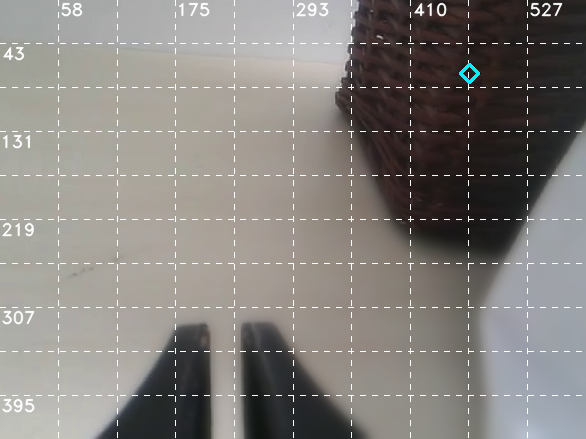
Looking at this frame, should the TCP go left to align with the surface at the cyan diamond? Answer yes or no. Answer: no
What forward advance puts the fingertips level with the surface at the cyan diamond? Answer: About 252 millimetres, forward only.
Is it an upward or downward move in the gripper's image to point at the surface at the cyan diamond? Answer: Direction: up.
